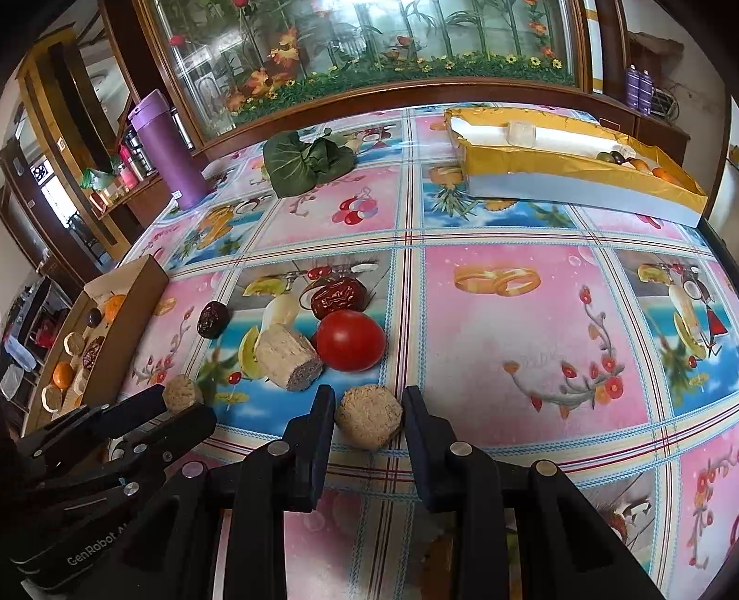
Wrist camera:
more remote of the yellow box at (581, 173) and the red tomato at (351, 339) = yellow box
shallower of pixel (610, 309) and pixel (553, 155) = pixel (610, 309)
sensor-to-pixel (303, 551) distance (inches) = 3.4
3D dist pixel (281, 177) to pixel (480, 356) (inches) = 10.7
pixel (454, 352) camera depth (inches) = 5.4
pixel (480, 356) or pixel (281, 177) farther away = pixel (281, 177)
estimated depth of pixel (412, 349) (inches) = 5.7
